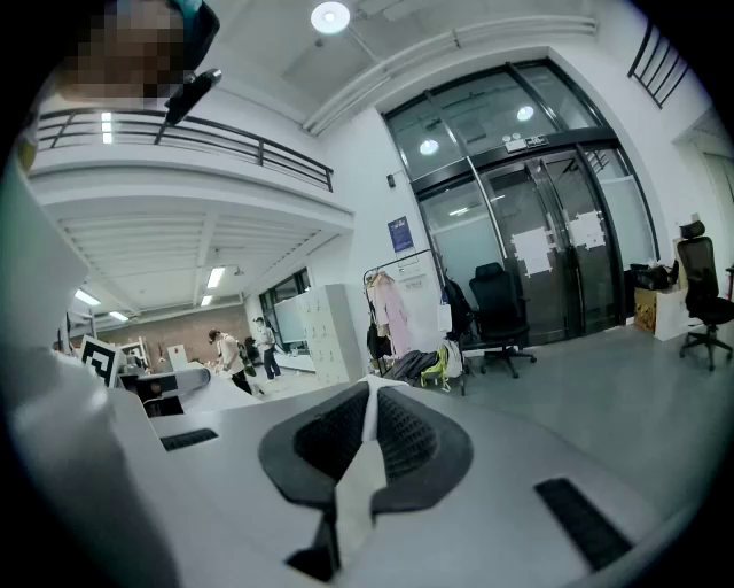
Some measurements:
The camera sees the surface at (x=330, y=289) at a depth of 2.77 m.
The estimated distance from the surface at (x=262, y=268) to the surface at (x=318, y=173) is 2.78 m.
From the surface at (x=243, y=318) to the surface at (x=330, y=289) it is 4.95 m.
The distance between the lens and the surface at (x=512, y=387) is 1.32 m.
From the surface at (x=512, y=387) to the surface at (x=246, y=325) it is 7.25 m.
